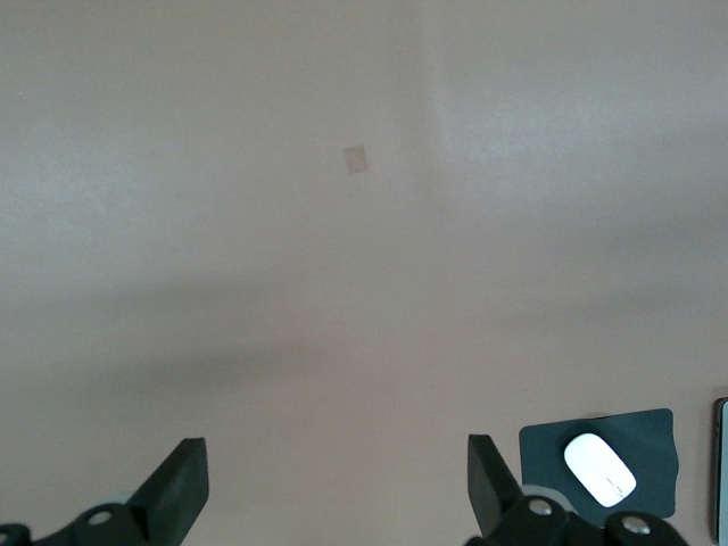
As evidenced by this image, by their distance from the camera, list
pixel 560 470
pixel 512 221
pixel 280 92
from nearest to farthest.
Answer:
1. pixel 280 92
2. pixel 512 221
3. pixel 560 470

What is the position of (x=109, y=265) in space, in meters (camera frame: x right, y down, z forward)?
(-0.301, -0.014, 0.511)

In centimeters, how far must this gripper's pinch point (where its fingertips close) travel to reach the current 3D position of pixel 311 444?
42.5

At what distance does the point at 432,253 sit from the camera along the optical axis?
526 mm

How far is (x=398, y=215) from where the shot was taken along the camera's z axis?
0.517 metres

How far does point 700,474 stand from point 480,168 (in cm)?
50.9

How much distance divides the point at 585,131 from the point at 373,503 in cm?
53.1

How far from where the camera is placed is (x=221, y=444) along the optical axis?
0.552 m

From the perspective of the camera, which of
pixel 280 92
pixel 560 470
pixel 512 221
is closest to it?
pixel 280 92

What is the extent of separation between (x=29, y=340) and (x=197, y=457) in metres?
0.513

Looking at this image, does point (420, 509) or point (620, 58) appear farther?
point (420, 509)

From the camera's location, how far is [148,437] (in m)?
0.546

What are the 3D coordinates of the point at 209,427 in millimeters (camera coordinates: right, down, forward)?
(-197, 186, 547)

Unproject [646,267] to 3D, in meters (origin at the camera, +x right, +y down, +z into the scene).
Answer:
(0.345, -0.012, 0.540)

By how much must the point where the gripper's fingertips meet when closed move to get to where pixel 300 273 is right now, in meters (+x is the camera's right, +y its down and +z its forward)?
(-0.069, -0.067, 0.358)

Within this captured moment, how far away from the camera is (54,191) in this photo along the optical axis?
49.5 cm

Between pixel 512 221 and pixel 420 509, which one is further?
pixel 420 509

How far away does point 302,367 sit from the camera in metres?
0.541

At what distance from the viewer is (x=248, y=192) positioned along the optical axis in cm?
50.5

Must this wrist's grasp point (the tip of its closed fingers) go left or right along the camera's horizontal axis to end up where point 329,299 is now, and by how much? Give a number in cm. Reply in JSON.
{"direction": "left", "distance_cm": 3.5}

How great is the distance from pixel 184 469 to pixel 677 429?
65.9 cm

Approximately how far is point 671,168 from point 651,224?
2.71 inches

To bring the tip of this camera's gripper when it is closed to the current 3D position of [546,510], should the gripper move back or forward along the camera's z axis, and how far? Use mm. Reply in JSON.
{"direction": "back", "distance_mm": 63}

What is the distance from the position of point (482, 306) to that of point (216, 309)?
0.321 m

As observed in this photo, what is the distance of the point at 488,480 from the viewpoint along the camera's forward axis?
12.0cm

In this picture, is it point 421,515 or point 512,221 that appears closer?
point 512,221

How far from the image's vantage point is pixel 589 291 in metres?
0.542
